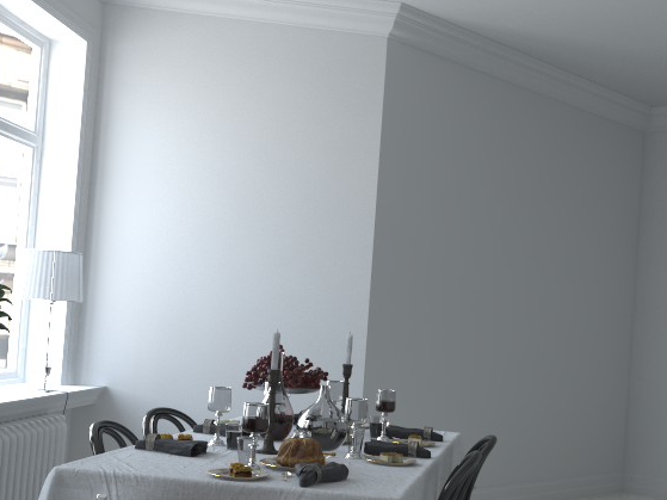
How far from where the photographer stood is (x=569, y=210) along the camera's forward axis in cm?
837

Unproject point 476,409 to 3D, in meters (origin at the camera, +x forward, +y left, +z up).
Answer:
(7.52, -1.03, -1.15)

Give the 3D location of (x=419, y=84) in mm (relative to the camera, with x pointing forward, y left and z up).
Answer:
(7052, -573, 1100)

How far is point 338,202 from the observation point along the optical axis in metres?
6.73

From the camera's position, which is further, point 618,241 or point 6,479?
point 618,241

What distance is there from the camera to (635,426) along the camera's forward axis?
8.99 metres

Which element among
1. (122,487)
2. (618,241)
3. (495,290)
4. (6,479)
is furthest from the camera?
(618,241)

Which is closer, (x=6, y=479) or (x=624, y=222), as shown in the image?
(x=6, y=479)

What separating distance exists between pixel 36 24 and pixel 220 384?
92.5 inches

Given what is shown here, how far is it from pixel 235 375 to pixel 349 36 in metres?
2.26

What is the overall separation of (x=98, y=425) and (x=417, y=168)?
3.67m

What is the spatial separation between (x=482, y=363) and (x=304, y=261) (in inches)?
67.2

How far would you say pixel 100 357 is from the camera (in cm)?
650

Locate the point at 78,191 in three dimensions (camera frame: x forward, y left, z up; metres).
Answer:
(6.39, 1.50, 0.34)

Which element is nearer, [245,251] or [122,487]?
[122,487]

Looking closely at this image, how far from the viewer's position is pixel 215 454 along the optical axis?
12.0 feet

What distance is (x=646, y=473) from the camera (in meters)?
8.87

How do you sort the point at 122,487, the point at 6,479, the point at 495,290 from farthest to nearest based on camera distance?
1. the point at 495,290
2. the point at 6,479
3. the point at 122,487

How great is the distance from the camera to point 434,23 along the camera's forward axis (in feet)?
22.8

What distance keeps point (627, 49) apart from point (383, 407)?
13.3 ft

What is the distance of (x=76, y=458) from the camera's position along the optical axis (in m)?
6.45

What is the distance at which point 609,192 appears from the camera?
880 cm

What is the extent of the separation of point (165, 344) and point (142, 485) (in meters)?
3.48
